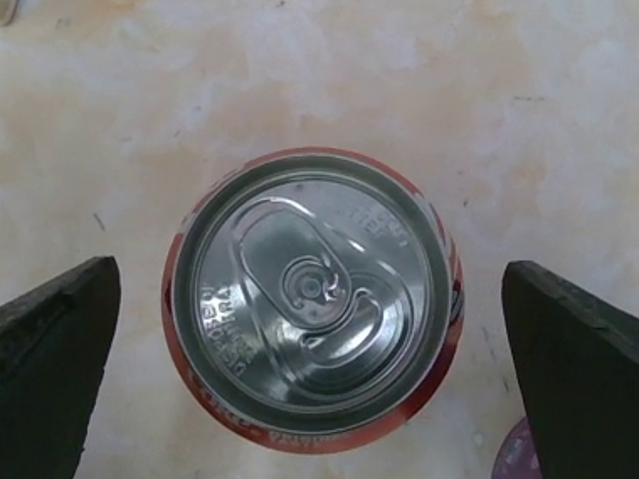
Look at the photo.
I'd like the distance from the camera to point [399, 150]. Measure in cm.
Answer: 24.9 cm.
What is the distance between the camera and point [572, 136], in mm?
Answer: 249 mm.
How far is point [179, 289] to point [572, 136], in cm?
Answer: 18.0 cm.
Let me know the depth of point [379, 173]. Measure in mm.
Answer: 131 mm.
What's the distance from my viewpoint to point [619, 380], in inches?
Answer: 3.7 in.
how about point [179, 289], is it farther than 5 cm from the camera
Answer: Yes.
